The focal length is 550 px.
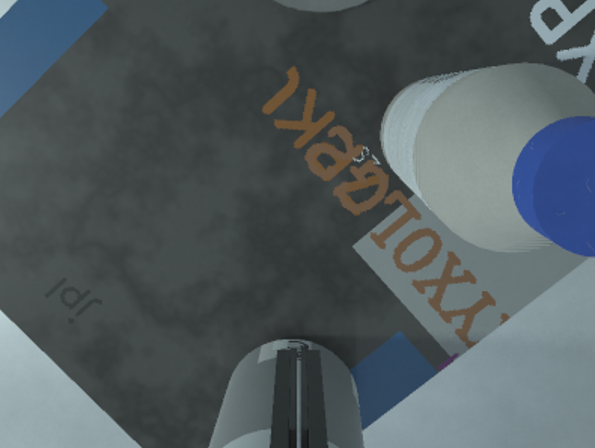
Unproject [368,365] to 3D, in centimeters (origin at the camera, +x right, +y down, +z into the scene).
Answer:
(4.0, 8.0, 31.2)

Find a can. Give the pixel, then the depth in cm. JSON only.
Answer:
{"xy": [250, 435], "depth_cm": 22.4}

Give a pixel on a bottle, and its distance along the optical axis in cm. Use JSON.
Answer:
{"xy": [556, 174], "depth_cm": 11.5}

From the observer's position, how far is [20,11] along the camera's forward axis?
275mm

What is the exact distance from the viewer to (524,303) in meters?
0.300

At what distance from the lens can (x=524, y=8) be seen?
0.265 m

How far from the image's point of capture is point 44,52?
0.917ft

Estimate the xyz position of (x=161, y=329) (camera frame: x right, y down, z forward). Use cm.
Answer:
(-7.6, 5.9, 31.2)

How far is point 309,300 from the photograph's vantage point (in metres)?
0.305

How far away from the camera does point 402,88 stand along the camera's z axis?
27.6 cm

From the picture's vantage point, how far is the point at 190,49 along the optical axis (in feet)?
0.906

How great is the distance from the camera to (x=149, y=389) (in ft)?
1.054
